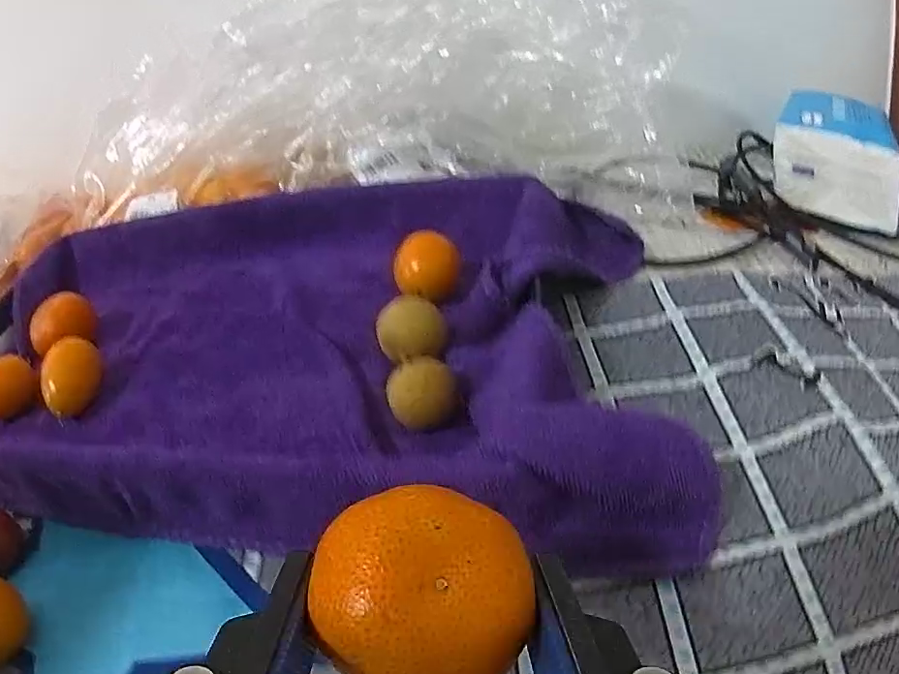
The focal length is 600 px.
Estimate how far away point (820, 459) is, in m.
0.17
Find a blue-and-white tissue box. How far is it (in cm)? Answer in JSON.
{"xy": [833, 147], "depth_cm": 27.0}
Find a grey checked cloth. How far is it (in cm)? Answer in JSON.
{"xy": [897, 563], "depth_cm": 13.3}
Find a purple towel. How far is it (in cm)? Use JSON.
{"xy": [235, 423], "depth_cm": 23.2}
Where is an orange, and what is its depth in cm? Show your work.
Location: (418, 580)
Edges: (308, 611), (532, 579)
Size in the image = √((532 - 308)² + (611 - 579)²) = 226 px
Real size ≈ 3.8 cm
Distance from the camera = focal length · real size / size in the image = 600 · 3.8 / 226 = 10.1 cm
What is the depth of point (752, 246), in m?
0.28
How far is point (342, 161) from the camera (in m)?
0.34
